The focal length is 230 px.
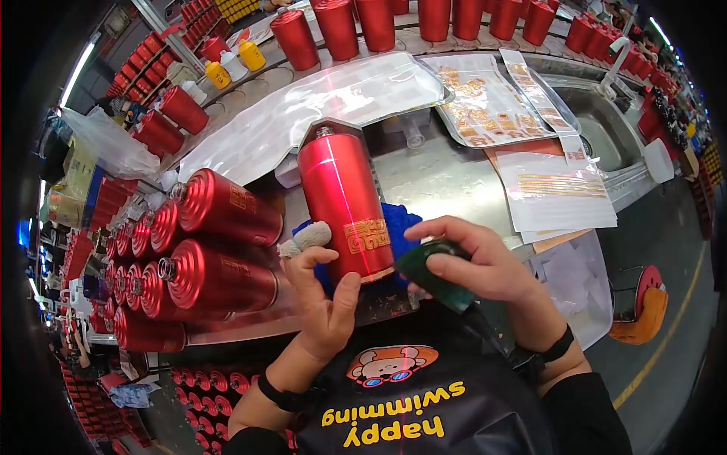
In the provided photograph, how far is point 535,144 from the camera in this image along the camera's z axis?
339 mm

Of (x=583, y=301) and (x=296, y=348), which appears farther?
(x=583, y=301)

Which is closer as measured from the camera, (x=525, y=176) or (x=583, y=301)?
(x=525, y=176)

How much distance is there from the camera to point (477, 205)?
1.115 feet

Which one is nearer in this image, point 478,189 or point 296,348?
point 296,348

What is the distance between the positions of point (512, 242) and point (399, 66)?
396 mm

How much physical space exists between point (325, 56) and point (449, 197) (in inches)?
19.13

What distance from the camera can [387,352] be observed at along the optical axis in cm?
29.1

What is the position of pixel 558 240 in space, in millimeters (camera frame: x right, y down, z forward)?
(299, 2, 295)

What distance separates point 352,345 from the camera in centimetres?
34.0

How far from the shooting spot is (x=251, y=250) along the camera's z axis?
0.37m

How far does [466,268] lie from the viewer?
7.57 inches

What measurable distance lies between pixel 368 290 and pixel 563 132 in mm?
502

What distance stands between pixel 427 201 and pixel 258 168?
28.0 cm

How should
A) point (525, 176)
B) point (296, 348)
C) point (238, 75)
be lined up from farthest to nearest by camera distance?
point (238, 75) > point (525, 176) > point (296, 348)

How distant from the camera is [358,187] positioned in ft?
0.82

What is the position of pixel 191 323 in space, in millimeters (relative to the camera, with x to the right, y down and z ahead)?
(-369, 168, 336)

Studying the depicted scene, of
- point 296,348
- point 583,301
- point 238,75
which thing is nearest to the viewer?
point 296,348

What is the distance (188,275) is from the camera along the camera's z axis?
0.615ft

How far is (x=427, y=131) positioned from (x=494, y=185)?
15.4 centimetres

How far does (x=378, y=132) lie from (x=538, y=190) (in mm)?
304

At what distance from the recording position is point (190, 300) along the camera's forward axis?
188 millimetres

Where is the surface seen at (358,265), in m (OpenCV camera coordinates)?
(-0.017, 0.026, 0.232)
